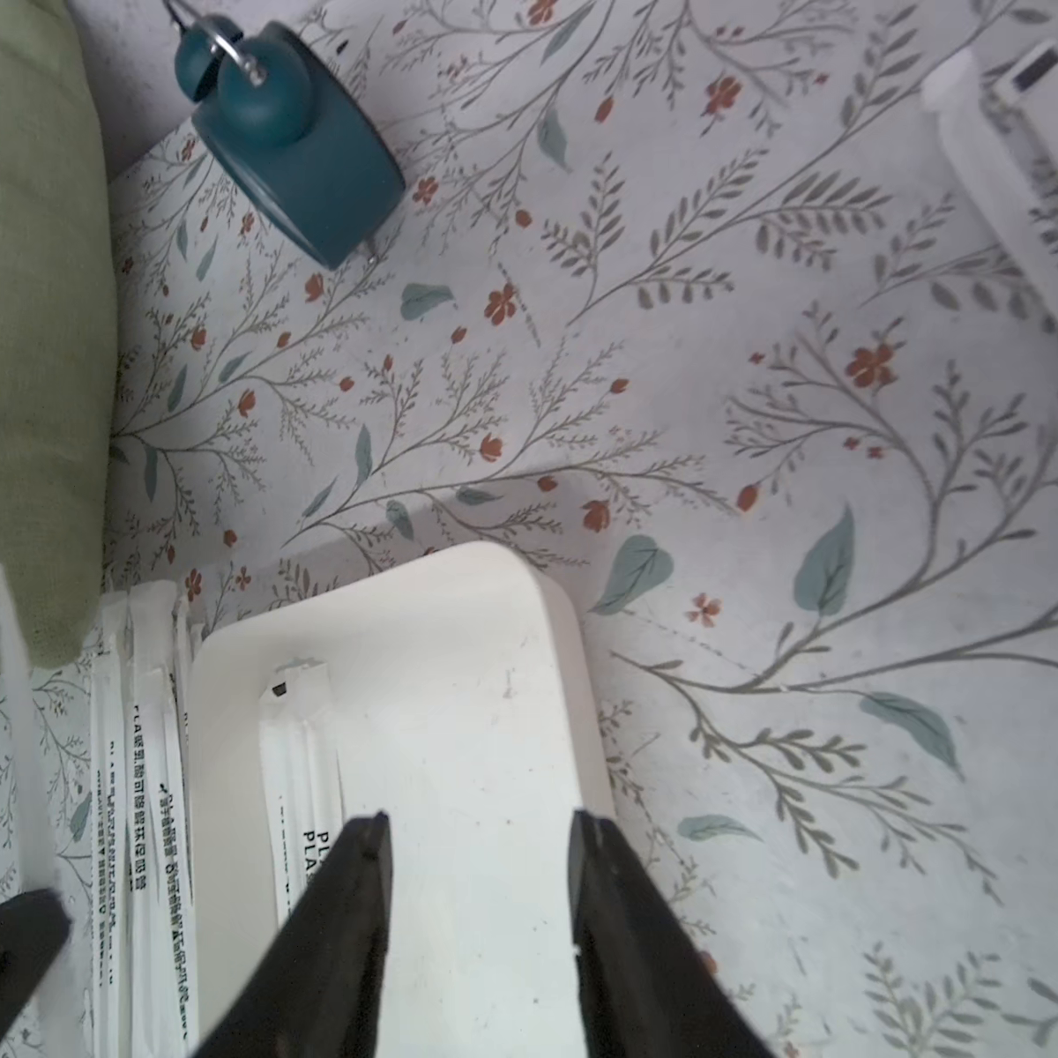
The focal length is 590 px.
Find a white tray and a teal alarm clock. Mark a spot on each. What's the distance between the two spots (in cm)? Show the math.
White tray: pixel (445, 644), depth ≈ 25.1 cm
Teal alarm clock: pixel (281, 122), depth ≈ 24.2 cm
Difference across the image ≈ 21.1 cm
Depth difference = 25.1 − 24.2 = 0.9 cm
Total distance = √(difference across the image² + depth difference²) = √(21.1² + 0.9²) = 21.1 cm
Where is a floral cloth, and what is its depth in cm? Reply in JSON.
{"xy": [687, 354], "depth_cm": 21.6}
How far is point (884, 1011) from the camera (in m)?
0.162
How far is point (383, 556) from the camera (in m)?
0.280
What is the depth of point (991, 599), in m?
0.162
